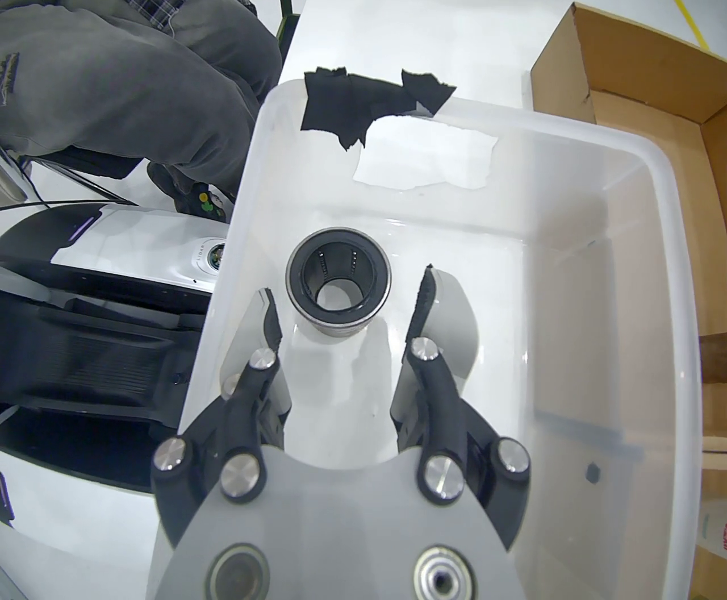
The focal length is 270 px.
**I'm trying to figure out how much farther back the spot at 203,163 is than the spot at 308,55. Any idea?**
approx. 14.7 centimetres

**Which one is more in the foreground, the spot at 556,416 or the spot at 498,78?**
the spot at 556,416

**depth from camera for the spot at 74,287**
approx. 48.5 centimetres

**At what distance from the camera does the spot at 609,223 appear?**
approx. 13.9 centimetres

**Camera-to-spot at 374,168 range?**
approx. 16.6 centimetres

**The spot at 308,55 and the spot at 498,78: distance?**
approx. 19.1 centimetres

